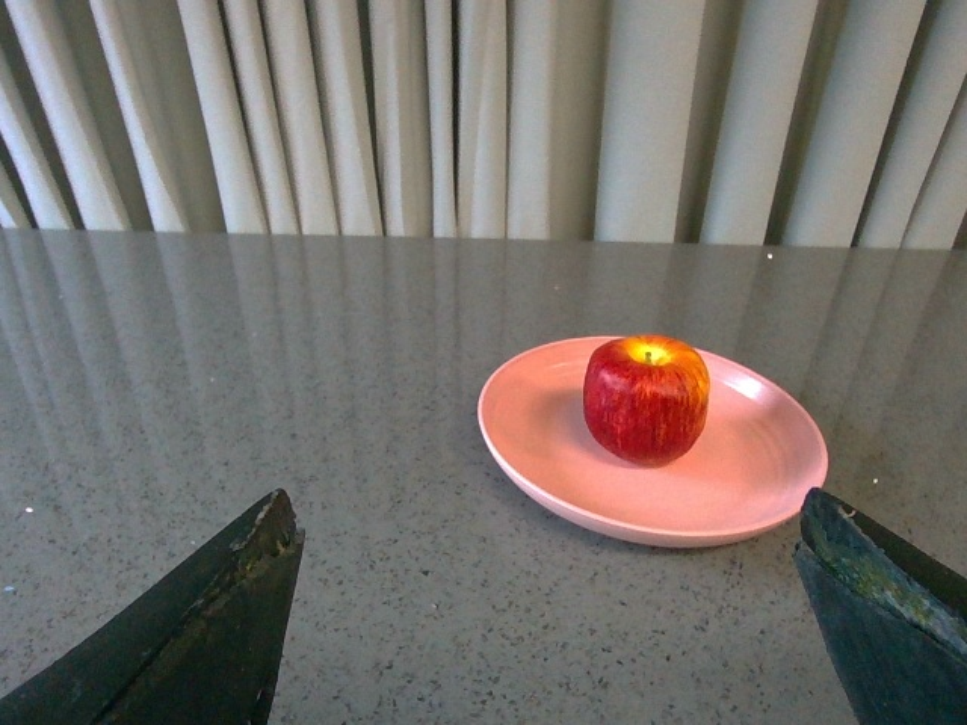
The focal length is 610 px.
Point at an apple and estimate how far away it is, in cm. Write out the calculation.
Position in the image: (645, 381)
Edge pixels: (646, 336), (646, 465)
Size in the image = 465 - 336 = 129 px
Actual size ≈ 7.2 cm
Depth = focal length * actual size / size in the image = 610 * 7.2 / 129 = 34.0 cm
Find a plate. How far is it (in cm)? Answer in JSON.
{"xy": [744, 479], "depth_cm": 33.6}
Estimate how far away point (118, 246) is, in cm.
68.3
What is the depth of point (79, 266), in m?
0.631
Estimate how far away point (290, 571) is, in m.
0.095
